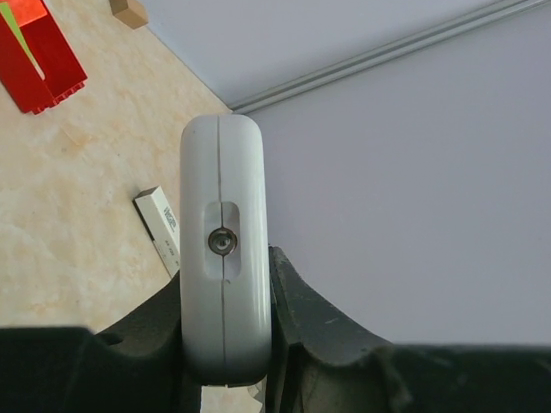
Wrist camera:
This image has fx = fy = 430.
am i right that the point at (351, 157) is further from camera than the point at (89, 85)
=> yes
am i right that the point at (530, 248) is further from camera than the point at (345, 82)
=> no
am i right that the point at (319, 207) is further from camera than the point at (57, 270)
=> yes
